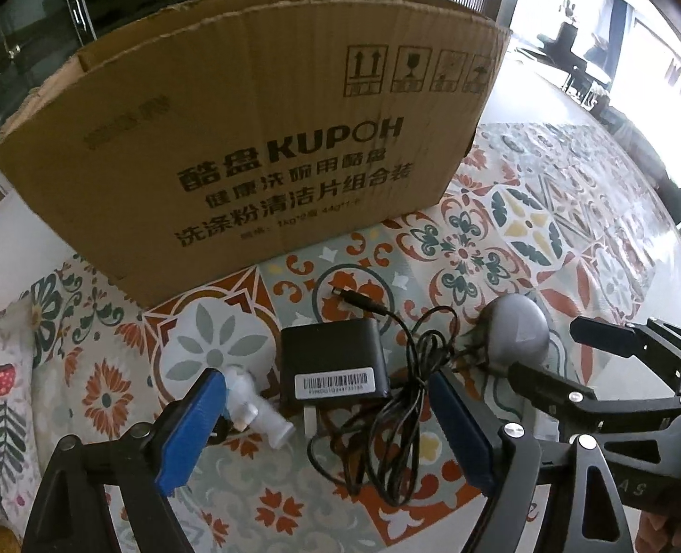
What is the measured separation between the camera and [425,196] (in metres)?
0.197

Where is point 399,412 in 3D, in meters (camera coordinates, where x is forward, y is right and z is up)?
(0.130, 0.030, -0.066)

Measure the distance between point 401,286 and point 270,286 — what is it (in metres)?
0.085

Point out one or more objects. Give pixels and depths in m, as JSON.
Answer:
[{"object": "patterned tile-print cloth", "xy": [495, 257], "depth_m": 0.204}, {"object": "plug", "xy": [354, 299], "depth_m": 0.175}, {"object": "black power adapter", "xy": [333, 360], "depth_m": 0.134}, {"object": "open cardboard box", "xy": [260, 139], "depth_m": 0.104}, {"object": "small white plastic fitting", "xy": [255, 412], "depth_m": 0.122}]

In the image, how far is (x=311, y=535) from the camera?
114 mm

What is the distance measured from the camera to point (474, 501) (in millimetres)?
124

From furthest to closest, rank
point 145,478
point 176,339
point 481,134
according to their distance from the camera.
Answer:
point 481,134 > point 176,339 > point 145,478

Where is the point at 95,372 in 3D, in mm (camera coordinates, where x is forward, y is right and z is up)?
(144, -175, -66)

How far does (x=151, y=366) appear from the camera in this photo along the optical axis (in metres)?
0.152

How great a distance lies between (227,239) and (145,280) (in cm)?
5.8

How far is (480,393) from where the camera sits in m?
0.157

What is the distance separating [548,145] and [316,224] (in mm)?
375

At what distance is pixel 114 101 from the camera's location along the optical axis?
0.058 metres

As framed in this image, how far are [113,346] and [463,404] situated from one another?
0.704 feet

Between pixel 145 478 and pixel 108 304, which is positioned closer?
pixel 145 478

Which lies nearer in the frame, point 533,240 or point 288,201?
point 288,201

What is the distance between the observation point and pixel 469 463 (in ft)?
0.229

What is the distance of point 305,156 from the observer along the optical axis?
4.85 inches
